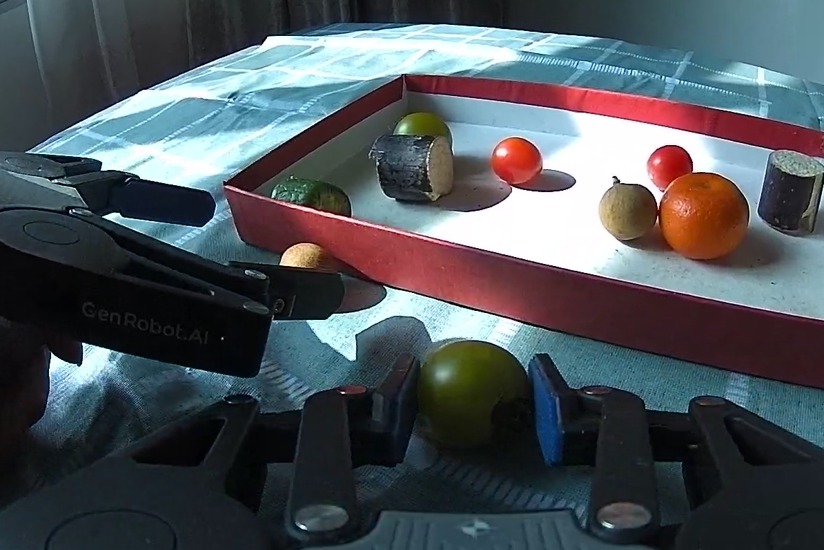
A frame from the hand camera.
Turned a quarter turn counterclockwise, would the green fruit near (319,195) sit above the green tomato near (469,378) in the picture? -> no
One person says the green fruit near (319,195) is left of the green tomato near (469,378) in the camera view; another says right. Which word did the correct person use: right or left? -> left
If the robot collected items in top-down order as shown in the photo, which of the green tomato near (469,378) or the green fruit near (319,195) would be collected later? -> the green tomato
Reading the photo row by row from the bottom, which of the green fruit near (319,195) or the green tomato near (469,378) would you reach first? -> the green tomato
